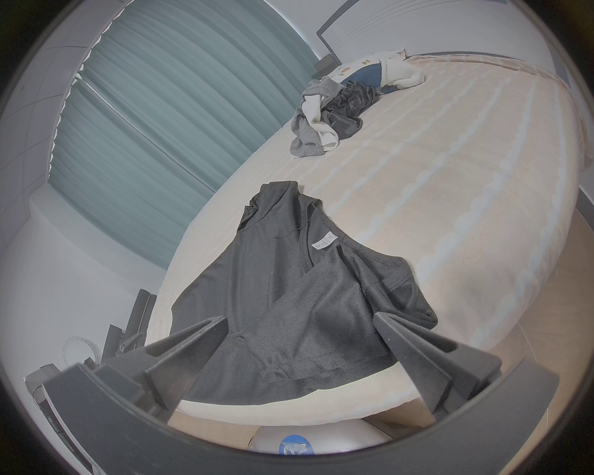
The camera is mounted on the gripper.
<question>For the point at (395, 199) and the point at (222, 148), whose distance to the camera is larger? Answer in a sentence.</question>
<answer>Between the point at (395, 199) and the point at (222, 148), the greater distance from the camera belongs to the point at (222, 148).</answer>
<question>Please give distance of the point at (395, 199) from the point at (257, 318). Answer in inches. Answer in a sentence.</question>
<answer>The distance separating the point at (395, 199) and the point at (257, 318) is roughly 9.4 in.</answer>
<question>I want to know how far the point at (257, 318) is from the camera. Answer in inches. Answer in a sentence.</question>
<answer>Measured from the camera, the point at (257, 318) is 8.2 in away.</answer>
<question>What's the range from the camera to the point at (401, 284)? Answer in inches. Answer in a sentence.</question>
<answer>The z-distance from the camera to the point at (401, 284) is 4.5 in.</answer>
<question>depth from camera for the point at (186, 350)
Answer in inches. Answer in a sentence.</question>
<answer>From the viewpoint of this photo, the point at (186, 350) is 2.0 in away.</answer>
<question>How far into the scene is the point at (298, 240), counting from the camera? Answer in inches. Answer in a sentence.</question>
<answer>The distance between the lens and the point at (298, 240) is 9.5 in.</answer>
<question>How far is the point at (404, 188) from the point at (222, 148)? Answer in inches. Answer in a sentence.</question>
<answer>Between the point at (404, 188) and the point at (222, 148), the distance is 67.9 in.</answer>
